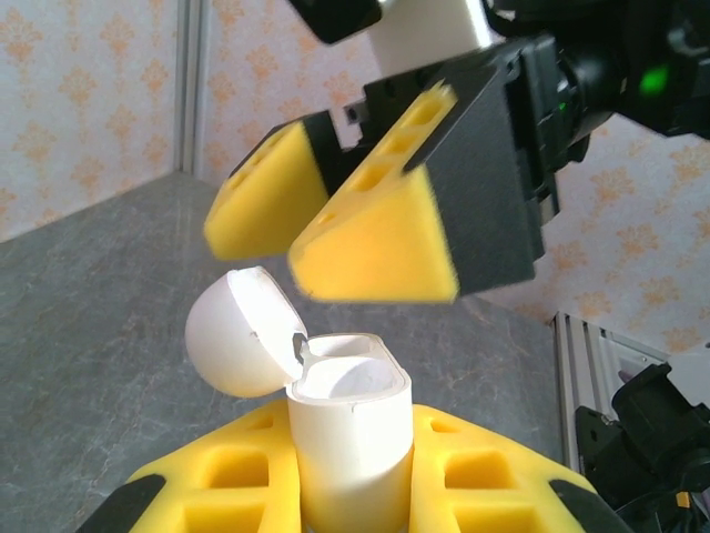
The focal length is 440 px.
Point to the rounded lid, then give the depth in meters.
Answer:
(239, 333), 0.066 meters

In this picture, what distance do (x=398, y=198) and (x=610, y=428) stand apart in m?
0.551

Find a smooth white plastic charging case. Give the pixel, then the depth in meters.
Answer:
[350,428], 0.065 meters

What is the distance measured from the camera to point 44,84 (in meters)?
0.540

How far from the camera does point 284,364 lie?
69mm

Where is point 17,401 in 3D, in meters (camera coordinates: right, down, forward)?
(-0.290, 0.117, 0.378)

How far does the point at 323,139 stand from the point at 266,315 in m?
0.129

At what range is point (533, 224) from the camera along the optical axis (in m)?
0.128

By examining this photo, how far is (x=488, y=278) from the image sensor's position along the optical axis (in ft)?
0.372

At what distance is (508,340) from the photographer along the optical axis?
62.5 centimetres

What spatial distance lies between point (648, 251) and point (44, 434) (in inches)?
29.97

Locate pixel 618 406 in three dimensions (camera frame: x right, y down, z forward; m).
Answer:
(0.254, 0.132, 0.408)

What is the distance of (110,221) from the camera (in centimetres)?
62.3

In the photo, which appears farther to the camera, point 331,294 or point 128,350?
point 128,350

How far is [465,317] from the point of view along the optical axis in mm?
646

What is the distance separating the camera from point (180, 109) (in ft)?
2.517

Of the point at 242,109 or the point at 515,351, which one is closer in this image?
the point at 515,351

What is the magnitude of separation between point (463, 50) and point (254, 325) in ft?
0.421

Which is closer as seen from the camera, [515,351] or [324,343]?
[324,343]
